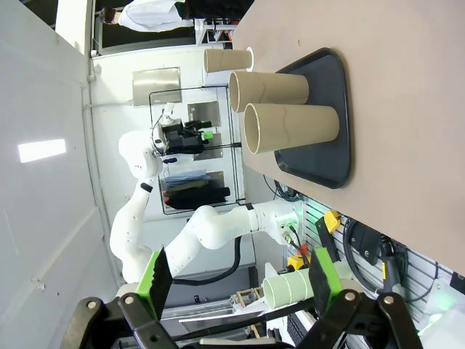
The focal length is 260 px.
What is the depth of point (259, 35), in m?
0.742
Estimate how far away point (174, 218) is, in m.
4.246
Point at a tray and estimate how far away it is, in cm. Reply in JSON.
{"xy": [322, 163], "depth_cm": 52.5}
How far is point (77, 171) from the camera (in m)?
3.283
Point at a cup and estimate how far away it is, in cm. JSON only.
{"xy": [249, 86], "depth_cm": 47.7}
